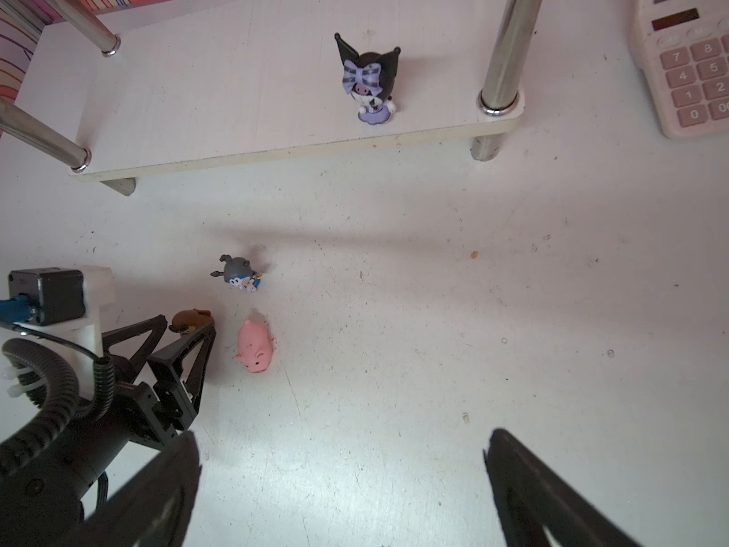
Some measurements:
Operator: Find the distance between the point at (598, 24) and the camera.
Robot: Looks like 33.9 centimeters.
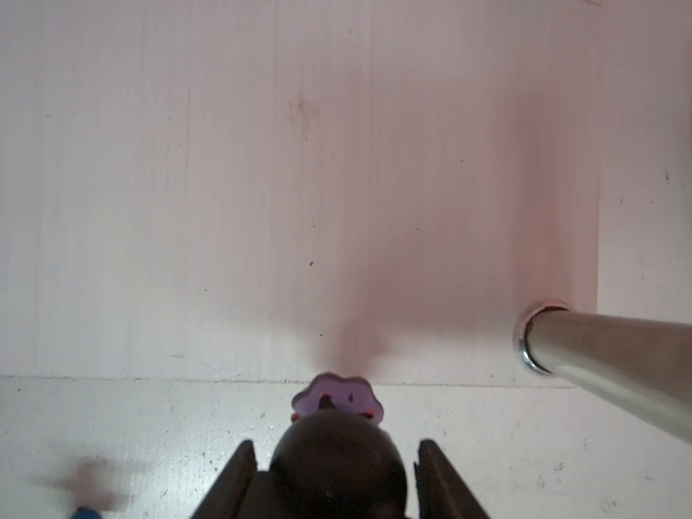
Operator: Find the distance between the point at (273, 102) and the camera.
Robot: Looks like 15.0 centimeters.
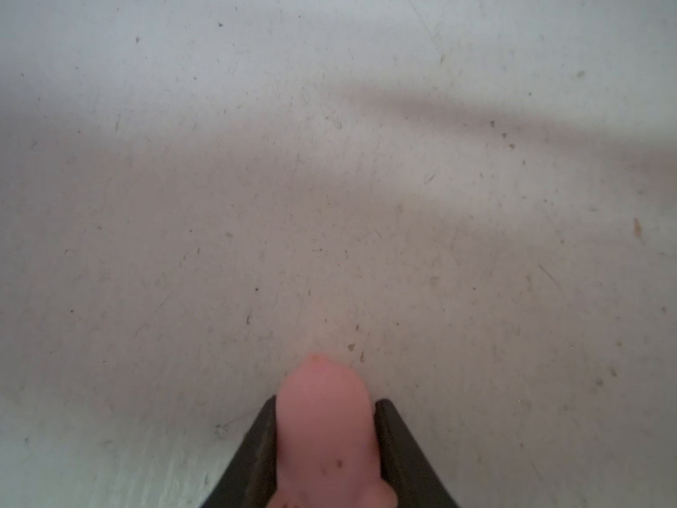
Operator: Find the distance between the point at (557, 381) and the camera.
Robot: Looks like 10.6 centimeters.
